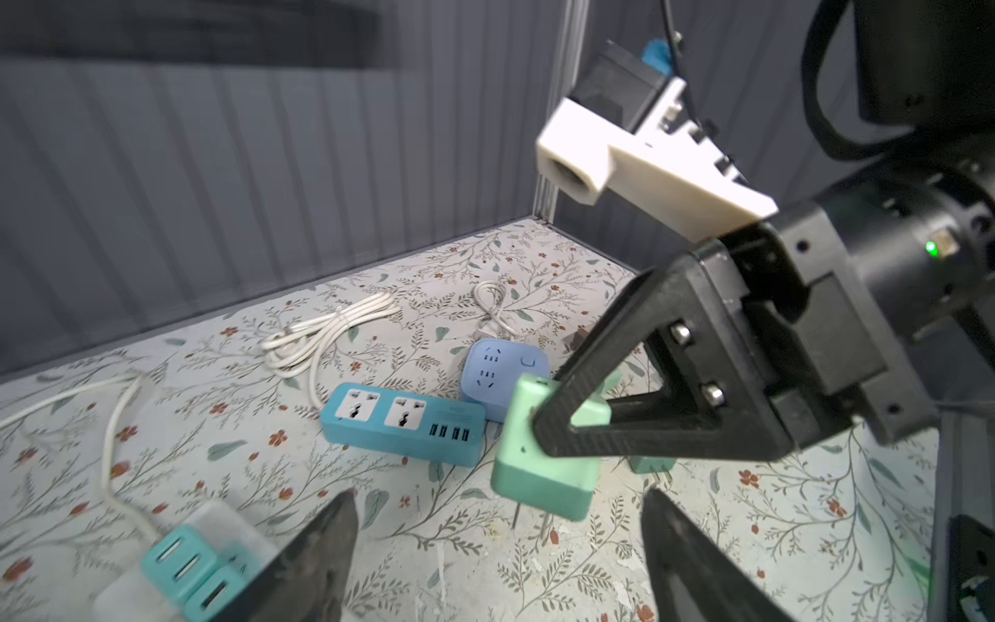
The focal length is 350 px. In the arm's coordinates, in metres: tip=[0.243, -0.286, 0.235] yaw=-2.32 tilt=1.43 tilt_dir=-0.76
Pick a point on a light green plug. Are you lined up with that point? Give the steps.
Light green plug: at (537, 480)
Going straight down, the gripper lands: below the picture
Offset right in the picture ≈ 0.019 m
Offset up in the picture ≈ 0.030 m
Picture right, in the arm's axes = (cos(yaw), sin(yaw)) = (cos(-2.32), sin(-2.32)) = (-0.681, -0.732)
Picture up, in the arm's axes = (-sin(yaw), cos(yaw)) = (0.732, -0.681)
Move = offset right * picture right + offset up * picture up = 0.019 * (-0.681, -0.732) + 0.030 * (0.732, -0.681) = (0.009, -0.034) m
New position = tip + move = (0.243, -0.286) + (0.009, -0.034) = (0.252, -0.320) m
Length of the move = sqrt(0.009^2 + (-0.034)^2) = 0.035 m
Lined up (within 0.02 m)? 0.035 >= 0.02, so no
